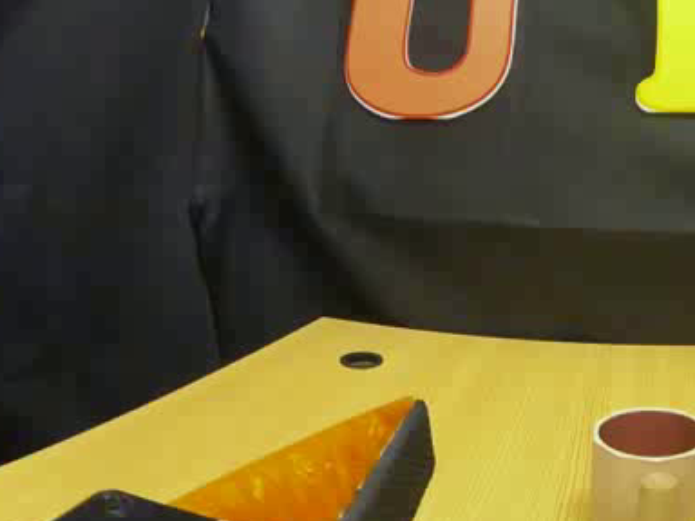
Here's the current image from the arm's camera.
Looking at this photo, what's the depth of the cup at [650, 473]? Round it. It's about 27 centimetres away.
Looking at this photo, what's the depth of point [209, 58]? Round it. It's about 87 centimetres away.
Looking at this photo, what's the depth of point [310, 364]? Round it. It's about 68 centimetres away.
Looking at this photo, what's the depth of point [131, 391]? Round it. It's about 88 centimetres away.
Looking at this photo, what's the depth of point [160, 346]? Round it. It's about 90 centimetres away.
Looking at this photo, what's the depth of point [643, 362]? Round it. It's about 59 centimetres away.
